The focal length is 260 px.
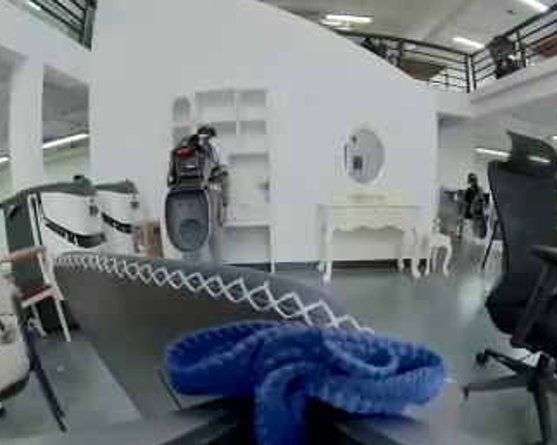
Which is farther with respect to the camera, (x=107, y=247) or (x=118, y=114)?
(x=118, y=114)

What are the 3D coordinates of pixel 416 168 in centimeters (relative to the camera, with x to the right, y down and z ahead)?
(150.7, -63.8, 268.7)

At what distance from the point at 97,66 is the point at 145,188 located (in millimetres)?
1557

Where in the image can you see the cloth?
(302, 375)

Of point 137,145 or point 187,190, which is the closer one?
point 187,190

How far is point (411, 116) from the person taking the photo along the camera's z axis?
8.622 feet

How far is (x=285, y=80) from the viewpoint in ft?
8.288

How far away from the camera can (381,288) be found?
213.4 centimetres

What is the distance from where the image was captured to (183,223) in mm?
1811

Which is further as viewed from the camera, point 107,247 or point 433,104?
point 433,104

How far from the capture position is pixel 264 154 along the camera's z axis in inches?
101.86

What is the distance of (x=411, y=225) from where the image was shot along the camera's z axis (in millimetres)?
2418

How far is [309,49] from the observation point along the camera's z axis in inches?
98.73

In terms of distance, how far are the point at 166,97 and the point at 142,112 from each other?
0.292 meters

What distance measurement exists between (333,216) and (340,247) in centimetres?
50.5

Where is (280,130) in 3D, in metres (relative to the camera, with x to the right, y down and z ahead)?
(0.013, -0.915, 2.571)

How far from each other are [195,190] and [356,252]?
1.786 metres

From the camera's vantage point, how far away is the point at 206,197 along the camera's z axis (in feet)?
5.911
